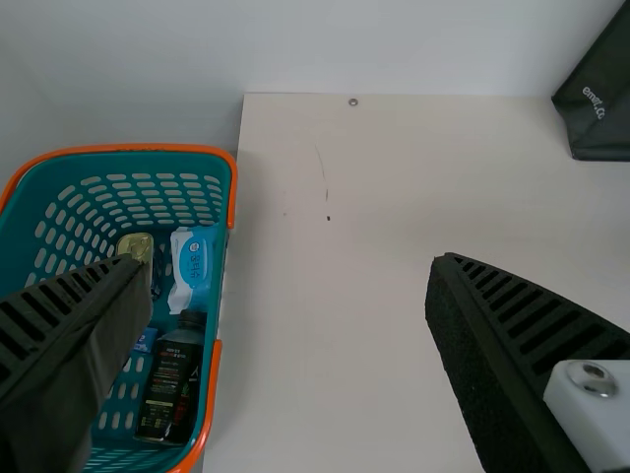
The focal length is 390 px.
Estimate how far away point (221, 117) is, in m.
0.64
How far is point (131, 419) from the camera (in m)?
0.52
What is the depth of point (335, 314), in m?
0.44
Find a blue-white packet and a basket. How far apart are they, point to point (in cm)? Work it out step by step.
Blue-white packet: at (191, 243), depth ≈ 57.6 cm
Basket: at (69, 206), depth ≈ 52.2 cm
Difference across the image ≈ 16.0 cm
Depth difference = 57.6 - 52.2 = 5.4 cm
Total distance = √(difference across the image² + depth difference²) = √(16.0² + 5.4²) = 16.9 cm
